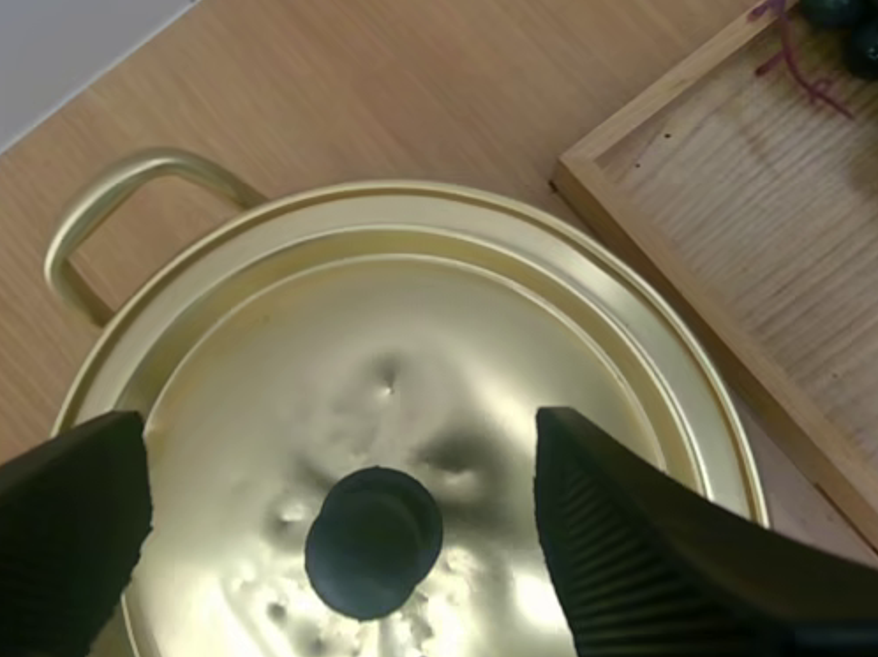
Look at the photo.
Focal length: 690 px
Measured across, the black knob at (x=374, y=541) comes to 24 millimetres.
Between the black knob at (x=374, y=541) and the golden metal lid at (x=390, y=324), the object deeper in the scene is the golden metal lid.
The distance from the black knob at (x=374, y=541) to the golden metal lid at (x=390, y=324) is 56 millimetres.
